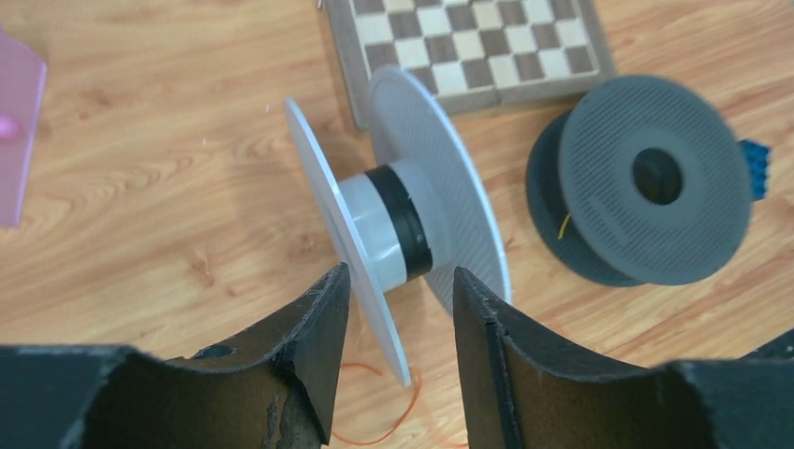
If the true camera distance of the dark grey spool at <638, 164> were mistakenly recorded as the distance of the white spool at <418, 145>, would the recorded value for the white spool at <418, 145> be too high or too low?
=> too high
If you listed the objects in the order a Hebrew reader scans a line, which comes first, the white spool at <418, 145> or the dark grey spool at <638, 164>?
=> the dark grey spool
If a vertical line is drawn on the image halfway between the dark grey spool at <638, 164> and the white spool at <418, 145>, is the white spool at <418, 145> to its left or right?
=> left
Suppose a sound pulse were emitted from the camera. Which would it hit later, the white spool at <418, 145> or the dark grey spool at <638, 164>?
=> the dark grey spool
